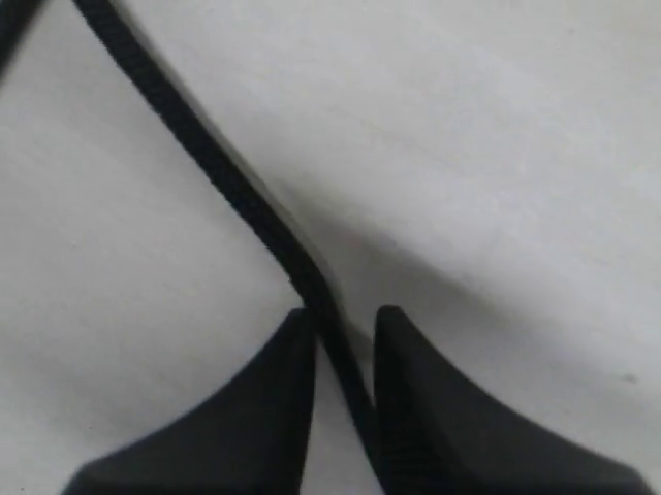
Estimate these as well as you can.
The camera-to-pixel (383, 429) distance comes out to 104 mm.
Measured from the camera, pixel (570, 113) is 122 mm away.
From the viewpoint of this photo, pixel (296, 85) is 123 mm away.
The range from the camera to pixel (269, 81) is 123 mm.
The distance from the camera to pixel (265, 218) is 128 mm.
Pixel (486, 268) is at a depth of 129 mm.
